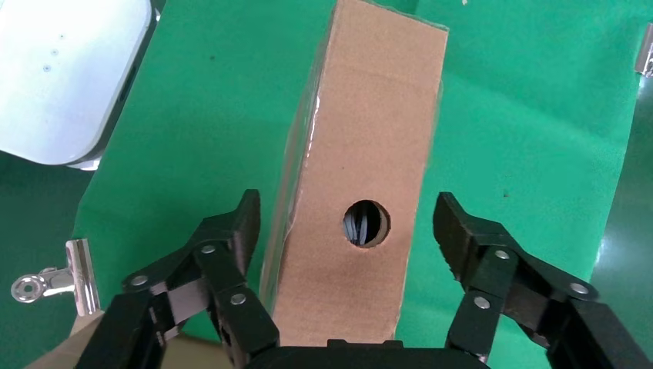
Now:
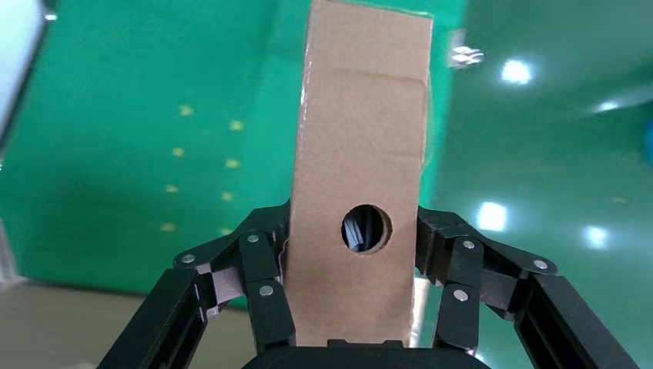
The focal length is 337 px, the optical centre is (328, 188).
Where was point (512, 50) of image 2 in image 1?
out of view
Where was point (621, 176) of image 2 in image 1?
out of view
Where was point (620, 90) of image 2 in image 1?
out of view
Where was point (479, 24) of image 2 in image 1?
out of view
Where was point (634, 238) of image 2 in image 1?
out of view
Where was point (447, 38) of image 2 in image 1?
[644, 32]
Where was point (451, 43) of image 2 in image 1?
[650, 34]
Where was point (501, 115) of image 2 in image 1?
out of view
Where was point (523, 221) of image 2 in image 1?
out of view
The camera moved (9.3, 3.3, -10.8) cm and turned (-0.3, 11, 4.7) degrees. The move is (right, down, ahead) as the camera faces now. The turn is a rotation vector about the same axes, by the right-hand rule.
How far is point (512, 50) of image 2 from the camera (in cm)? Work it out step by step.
In image 1: out of view, so can't triangulate
Depth by eye: about 67.7 cm
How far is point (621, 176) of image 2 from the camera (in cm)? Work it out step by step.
In image 1: out of view, so can't triangulate
Depth by eye: about 73.0 cm
